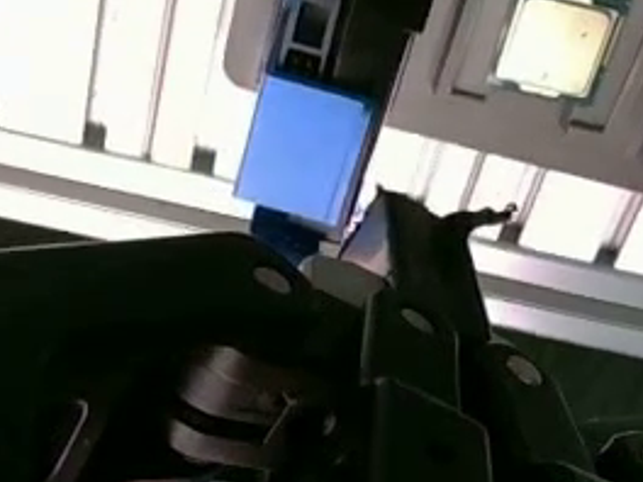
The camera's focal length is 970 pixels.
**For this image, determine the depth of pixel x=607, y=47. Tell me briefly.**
Its depth is about 31.7 cm.

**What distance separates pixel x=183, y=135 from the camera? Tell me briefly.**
Close to 35.3 cm.

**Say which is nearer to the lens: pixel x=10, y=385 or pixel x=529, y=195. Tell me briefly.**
Pixel x=10, y=385 is closer to the camera.

